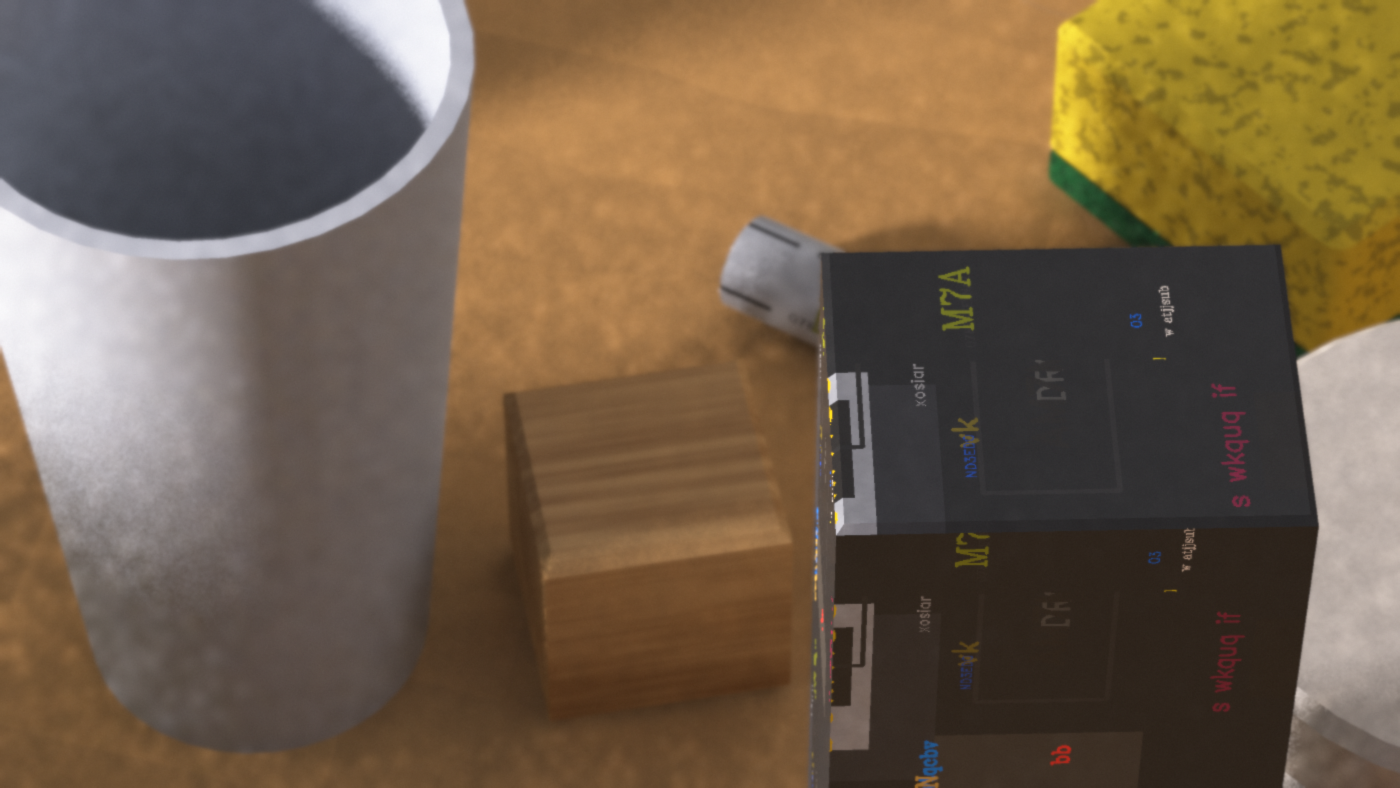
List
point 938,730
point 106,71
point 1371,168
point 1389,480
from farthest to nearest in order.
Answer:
point 1371,168 → point 106,71 → point 1389,480 → point 938,730

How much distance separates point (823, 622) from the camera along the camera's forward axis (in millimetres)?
528

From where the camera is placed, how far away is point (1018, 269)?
51.4cm

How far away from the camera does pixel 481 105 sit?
0.782m

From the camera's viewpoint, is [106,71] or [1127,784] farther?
[106,71]

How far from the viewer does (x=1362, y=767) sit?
1.910 ft

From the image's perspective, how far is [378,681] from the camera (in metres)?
0.699

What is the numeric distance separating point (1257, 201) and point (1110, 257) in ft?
0.710

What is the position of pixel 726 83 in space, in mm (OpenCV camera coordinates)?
(4, -48, 785)

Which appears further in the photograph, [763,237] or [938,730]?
[763,237]

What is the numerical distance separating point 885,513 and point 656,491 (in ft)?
0.639

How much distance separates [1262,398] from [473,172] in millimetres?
286

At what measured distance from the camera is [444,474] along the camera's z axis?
733mm

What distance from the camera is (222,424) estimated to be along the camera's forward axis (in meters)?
0.638

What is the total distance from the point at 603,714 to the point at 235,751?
0.051m

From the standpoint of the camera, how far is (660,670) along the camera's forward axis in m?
0.697

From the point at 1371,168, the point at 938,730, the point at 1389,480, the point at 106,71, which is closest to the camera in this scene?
the point at 938,730

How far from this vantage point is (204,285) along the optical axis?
2.017 ft

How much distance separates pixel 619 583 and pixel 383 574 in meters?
0.031

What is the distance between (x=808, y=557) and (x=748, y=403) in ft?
0.113

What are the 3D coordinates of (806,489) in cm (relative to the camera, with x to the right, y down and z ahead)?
(1.5, 1.4, 73.1)

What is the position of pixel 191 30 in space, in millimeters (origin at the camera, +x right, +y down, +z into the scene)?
(-66, -47, 668)
